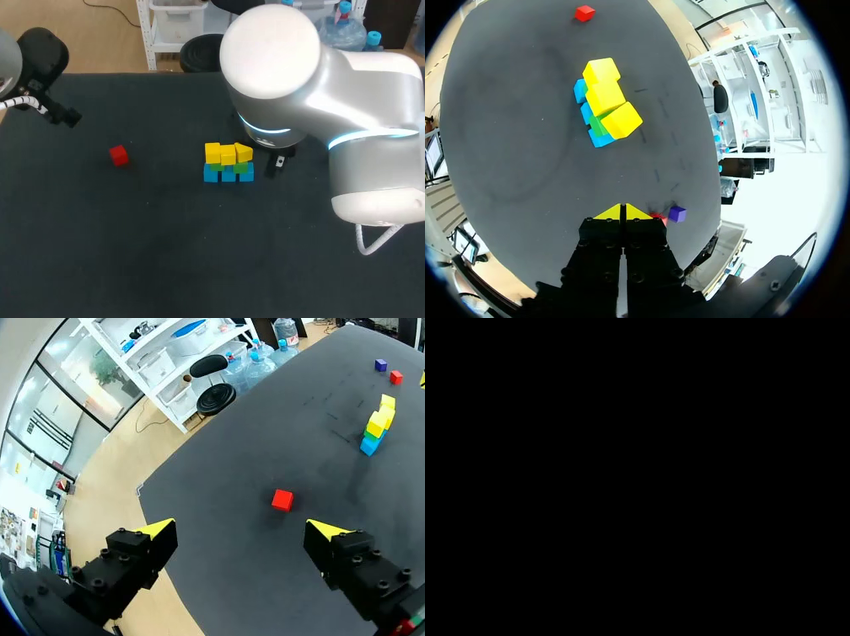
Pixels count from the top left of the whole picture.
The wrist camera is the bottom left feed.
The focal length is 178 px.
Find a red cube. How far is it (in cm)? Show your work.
Pixel: (282, 500)
Opposite edges: (280, 510), (285, 490)
Size in the image = sqrt((285 - 280)**2 + (510 - 490)**2) = 21 px
Real size ~ 3.6 cm
Distance from the camera = focal length * real size / size in the image = 178 * 3.6 / 21 = 30.5 cm
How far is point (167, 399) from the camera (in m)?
1.576
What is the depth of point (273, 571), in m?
0.266
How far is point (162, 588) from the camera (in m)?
1.039
